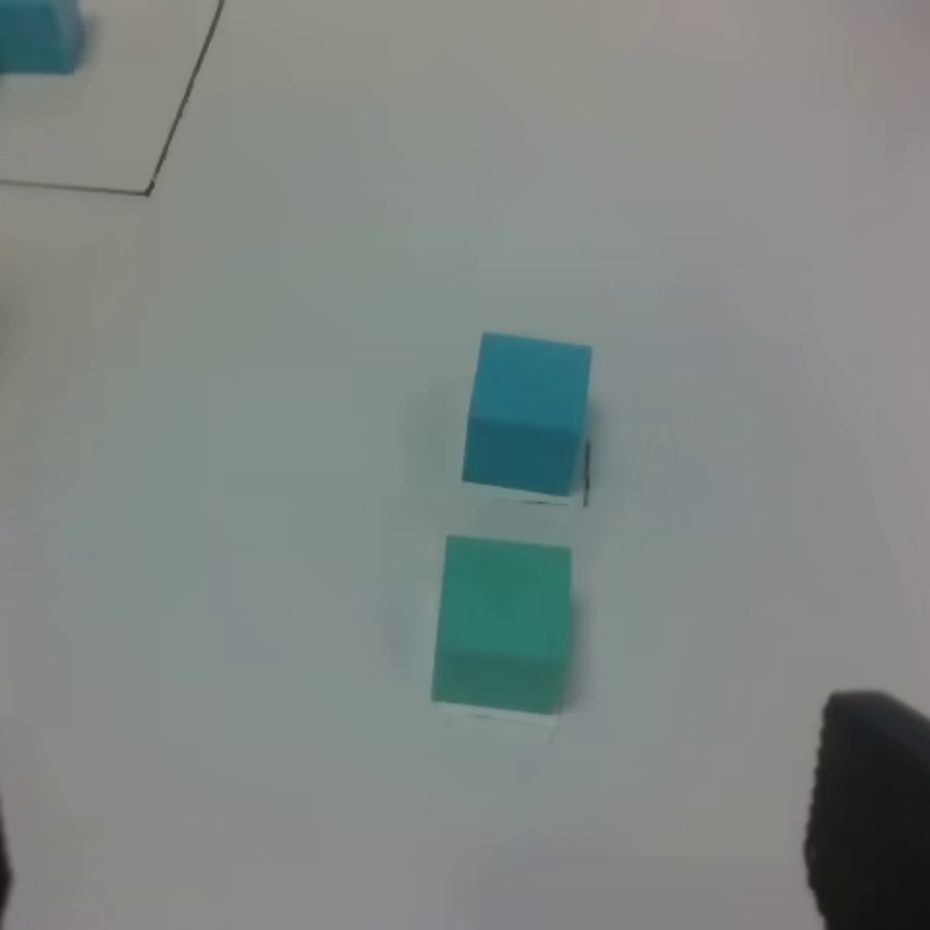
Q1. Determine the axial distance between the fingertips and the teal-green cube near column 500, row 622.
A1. Estimated 21.3 cm.

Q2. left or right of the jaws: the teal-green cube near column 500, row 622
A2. Right, as far as I can tell.

